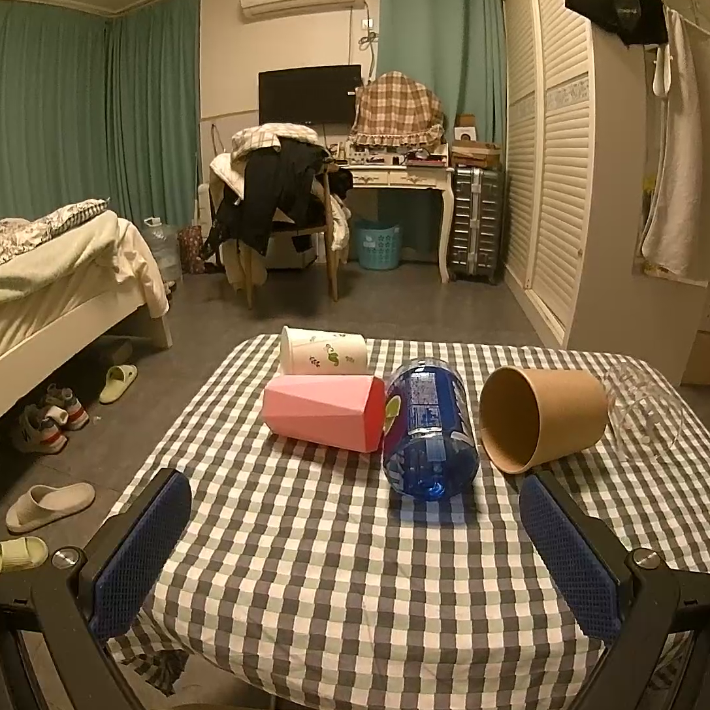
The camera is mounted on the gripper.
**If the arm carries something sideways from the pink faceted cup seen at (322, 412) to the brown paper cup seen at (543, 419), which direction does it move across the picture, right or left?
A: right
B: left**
A: right

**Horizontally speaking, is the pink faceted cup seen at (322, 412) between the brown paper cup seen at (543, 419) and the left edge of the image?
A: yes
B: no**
A: yes

